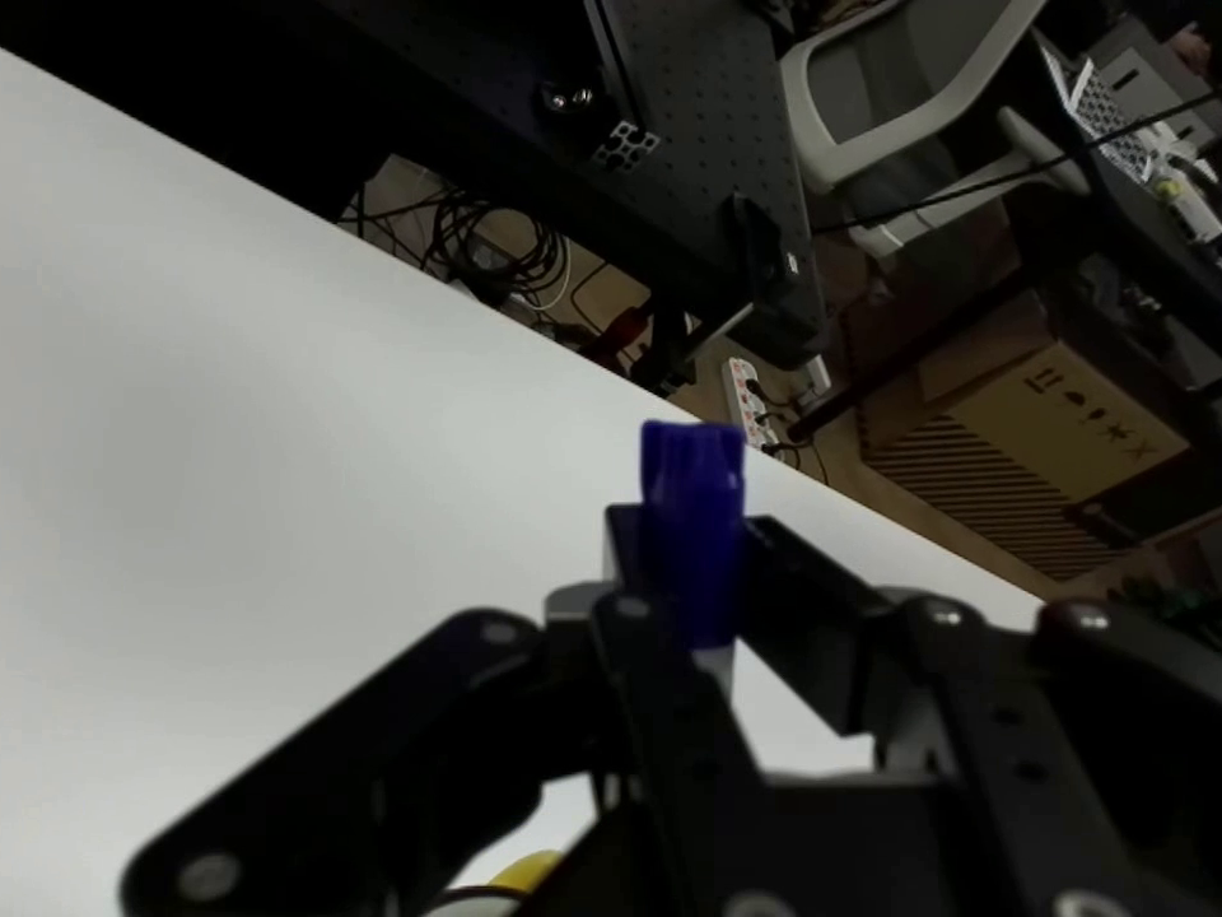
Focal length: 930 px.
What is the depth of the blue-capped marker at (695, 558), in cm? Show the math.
Real size ~ 1.7 cm
Edges: (645, 557), (738, 560)
Apparent size = sqrt((738 - 645)**2 + (560 - 557)**2) = 93 px
Depth = focal length * real size / apparent size = 930 * 1.7 / 93 = 17.0 cm
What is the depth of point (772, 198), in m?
0.67
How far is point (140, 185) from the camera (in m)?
0.41
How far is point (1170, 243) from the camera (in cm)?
168.1
